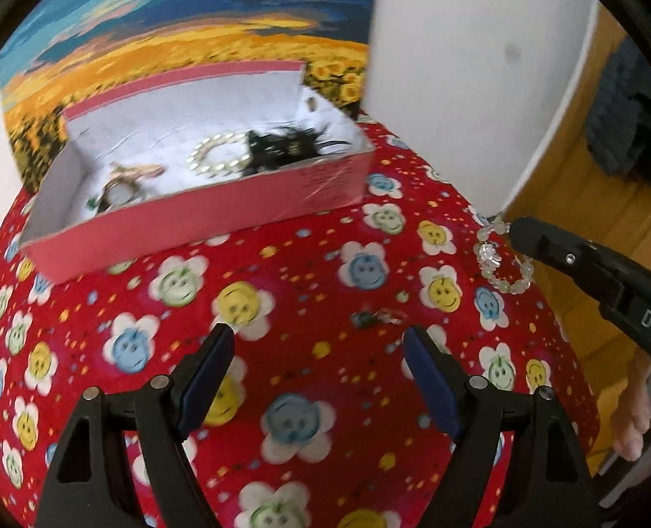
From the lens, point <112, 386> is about 10.2 centimetres away.
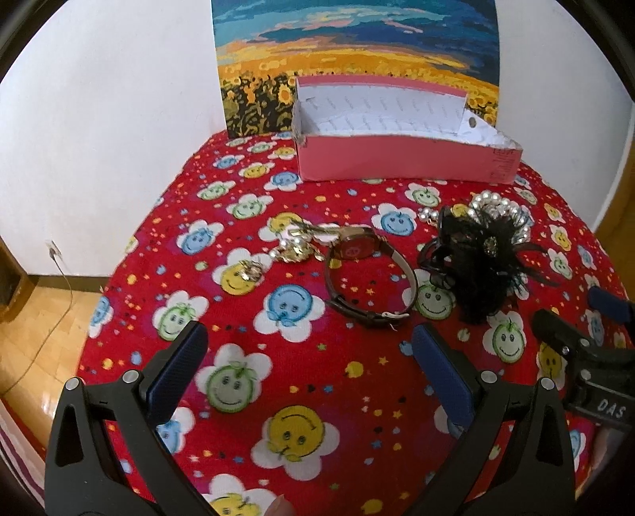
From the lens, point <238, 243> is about 18.2 centimetres away.
